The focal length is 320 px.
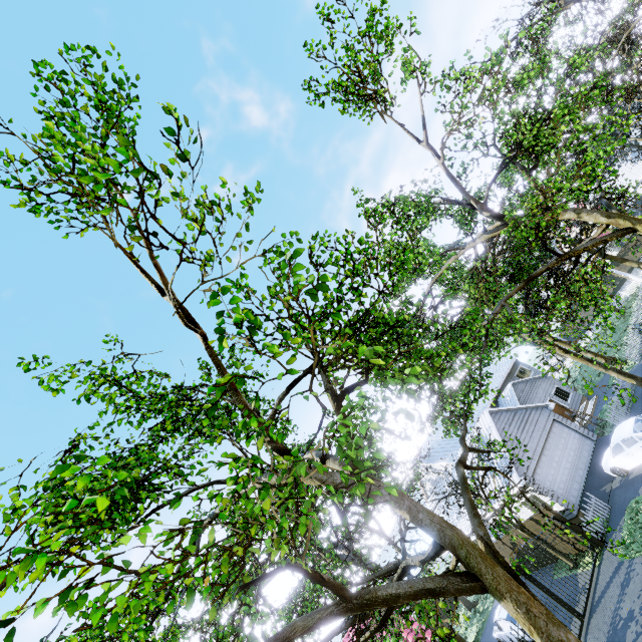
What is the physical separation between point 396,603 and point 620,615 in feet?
44.5

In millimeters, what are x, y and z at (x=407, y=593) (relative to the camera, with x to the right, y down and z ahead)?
(1337, 4196, 4945)

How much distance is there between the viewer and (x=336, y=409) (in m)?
6.77

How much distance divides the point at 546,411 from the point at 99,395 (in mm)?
25646

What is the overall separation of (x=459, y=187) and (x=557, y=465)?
1806 cm

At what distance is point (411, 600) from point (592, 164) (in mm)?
10838

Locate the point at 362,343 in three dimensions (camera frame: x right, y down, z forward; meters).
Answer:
(0.94, 0.51, 7.25)

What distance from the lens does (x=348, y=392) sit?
7180 millimetres

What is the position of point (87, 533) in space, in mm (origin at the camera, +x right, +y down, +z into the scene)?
(-2021, 1838, 2781)

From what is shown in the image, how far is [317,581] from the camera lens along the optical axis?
4.89m

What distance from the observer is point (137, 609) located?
2439mm

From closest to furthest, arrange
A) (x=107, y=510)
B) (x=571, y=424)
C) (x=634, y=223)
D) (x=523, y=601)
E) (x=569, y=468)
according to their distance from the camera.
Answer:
(x=523, y=601)
(x=107, y=510)
(x=634, y=223)
(x=569, y=468)
(x=571, y=424)

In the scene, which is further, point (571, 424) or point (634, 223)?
point (571, 424)

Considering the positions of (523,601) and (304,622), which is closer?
(523,601)

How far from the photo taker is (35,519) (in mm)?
4801

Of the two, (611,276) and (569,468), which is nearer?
(569,468)

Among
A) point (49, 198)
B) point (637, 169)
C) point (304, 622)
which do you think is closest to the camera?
point (304, 622)

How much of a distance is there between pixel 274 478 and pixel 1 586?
445cm

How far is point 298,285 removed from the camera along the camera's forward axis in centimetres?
305

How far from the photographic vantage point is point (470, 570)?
16.2ft

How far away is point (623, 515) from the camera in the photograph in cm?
1480

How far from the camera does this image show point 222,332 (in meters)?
2.71

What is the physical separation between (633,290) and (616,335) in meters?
6.93
